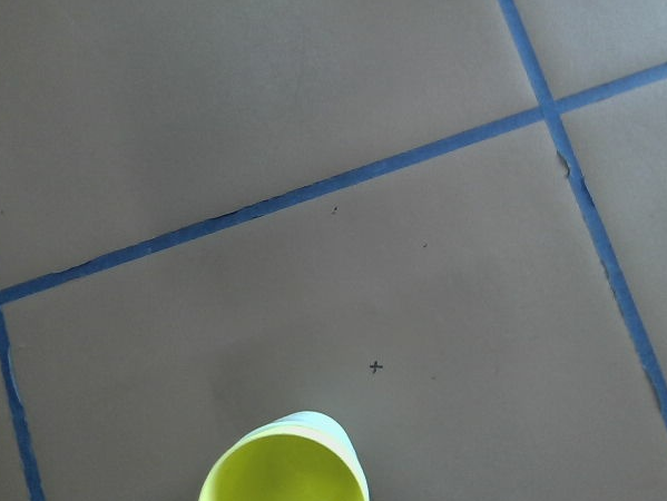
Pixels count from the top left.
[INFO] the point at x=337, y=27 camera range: 0.360 m.
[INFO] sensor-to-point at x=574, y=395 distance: 0.324 m.
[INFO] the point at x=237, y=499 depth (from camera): 0.280 m.
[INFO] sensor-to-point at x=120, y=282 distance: 0.351 m.
